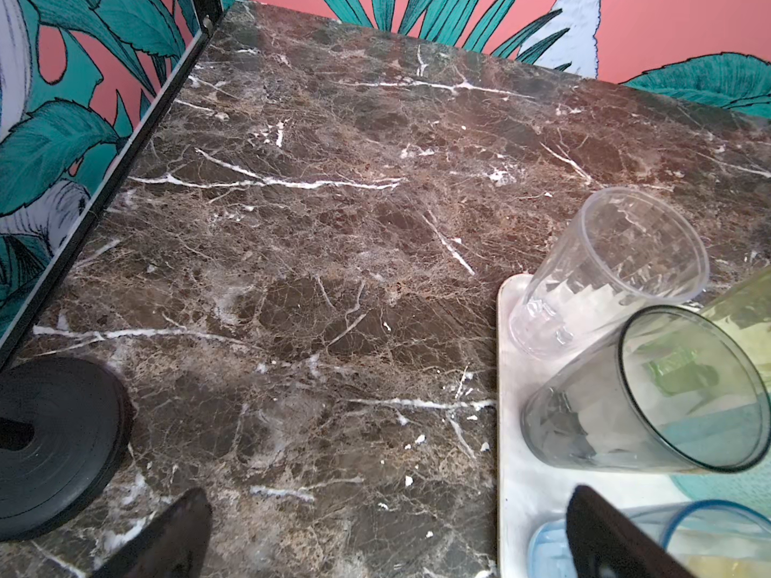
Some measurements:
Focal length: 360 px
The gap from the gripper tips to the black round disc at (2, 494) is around 0.290 meters.
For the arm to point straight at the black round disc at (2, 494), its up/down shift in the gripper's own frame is 0.122 meters down.
